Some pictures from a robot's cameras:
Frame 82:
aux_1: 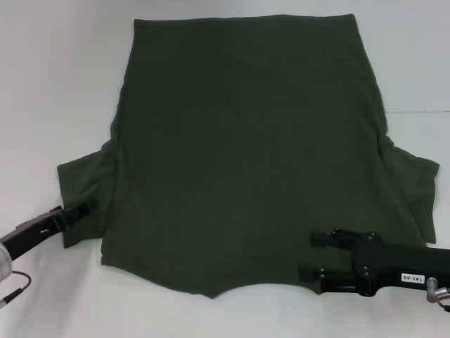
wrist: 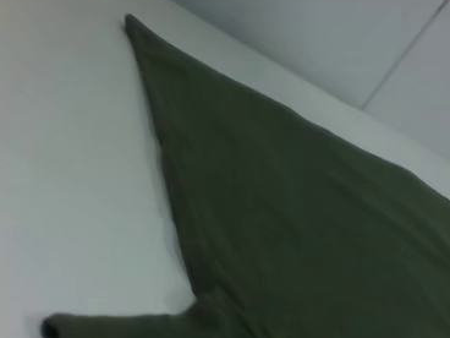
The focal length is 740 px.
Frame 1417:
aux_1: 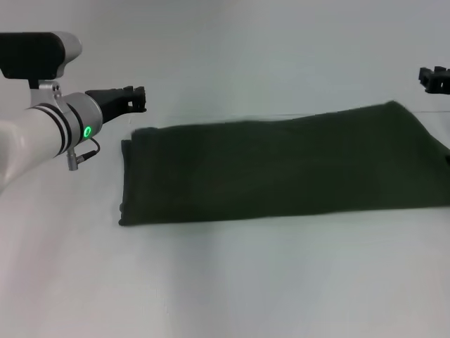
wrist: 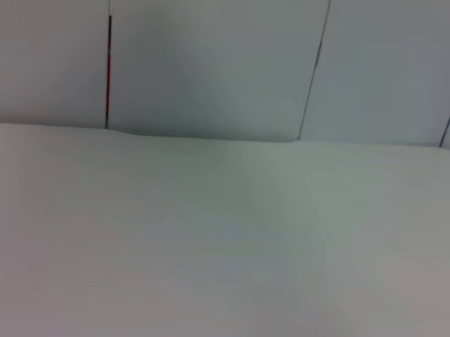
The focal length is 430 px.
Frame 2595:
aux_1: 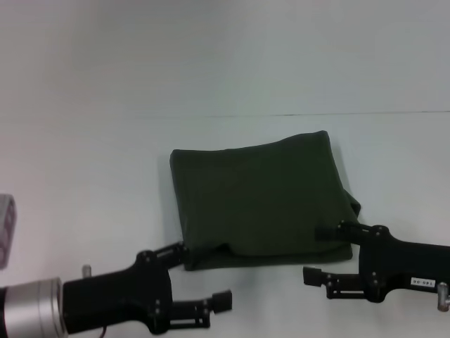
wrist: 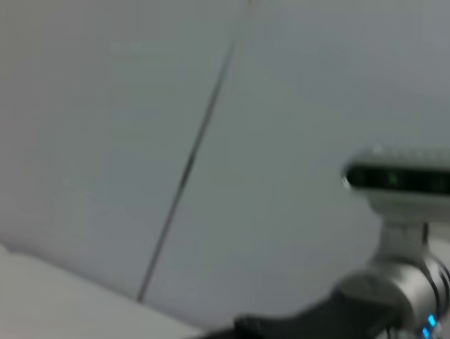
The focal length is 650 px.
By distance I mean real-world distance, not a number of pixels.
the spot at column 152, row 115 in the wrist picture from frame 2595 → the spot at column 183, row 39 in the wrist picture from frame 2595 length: 11 centimetres
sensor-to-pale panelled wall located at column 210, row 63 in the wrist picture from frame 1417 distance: 79 centimetres
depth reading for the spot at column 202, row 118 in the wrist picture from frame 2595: 85 centimetres
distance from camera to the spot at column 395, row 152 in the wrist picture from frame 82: 93 centimetres
